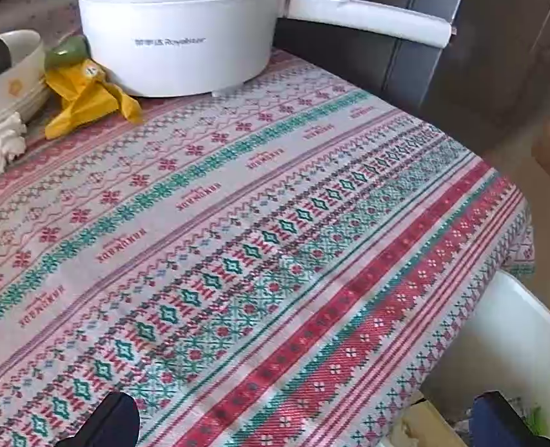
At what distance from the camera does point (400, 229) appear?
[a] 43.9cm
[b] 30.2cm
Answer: b
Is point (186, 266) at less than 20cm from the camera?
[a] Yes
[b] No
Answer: b
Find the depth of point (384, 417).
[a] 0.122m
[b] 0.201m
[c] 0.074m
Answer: b
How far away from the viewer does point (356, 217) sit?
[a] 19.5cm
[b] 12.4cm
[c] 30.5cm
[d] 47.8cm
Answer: c
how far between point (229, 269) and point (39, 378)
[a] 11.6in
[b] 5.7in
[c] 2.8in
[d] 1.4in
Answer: b
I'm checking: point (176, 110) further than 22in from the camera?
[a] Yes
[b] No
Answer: b
